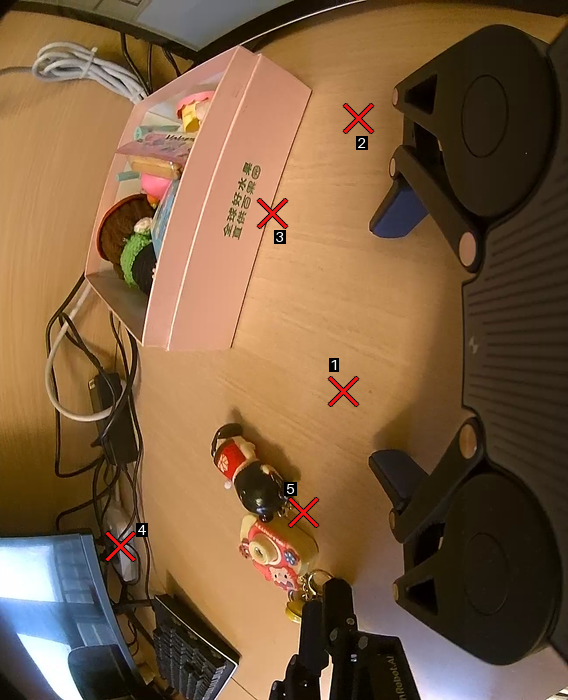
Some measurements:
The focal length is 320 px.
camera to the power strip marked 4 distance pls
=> 15.2 inches.
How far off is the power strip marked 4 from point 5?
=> 15.9 inches.
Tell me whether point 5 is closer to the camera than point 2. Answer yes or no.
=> No.
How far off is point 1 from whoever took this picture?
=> 6.5 inches.
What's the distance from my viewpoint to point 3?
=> 7.7 inches.
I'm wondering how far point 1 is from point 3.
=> 4.7 inches.
